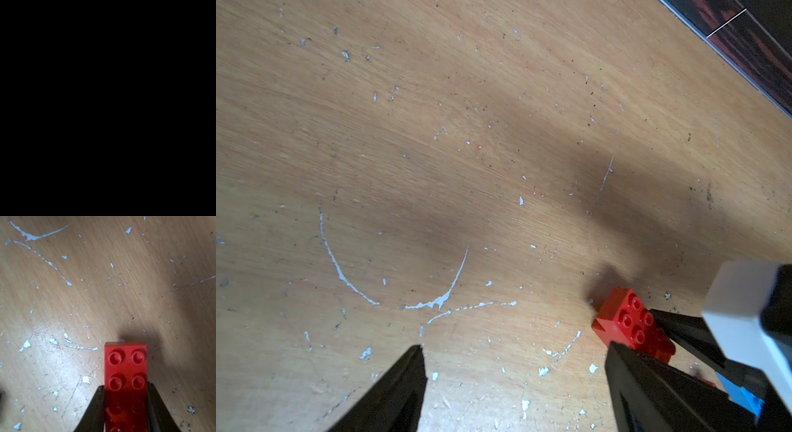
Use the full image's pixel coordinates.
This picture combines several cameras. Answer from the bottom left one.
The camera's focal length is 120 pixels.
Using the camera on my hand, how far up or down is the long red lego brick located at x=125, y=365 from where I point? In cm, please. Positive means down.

-2.6

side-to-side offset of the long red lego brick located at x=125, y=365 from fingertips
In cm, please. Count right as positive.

0.3

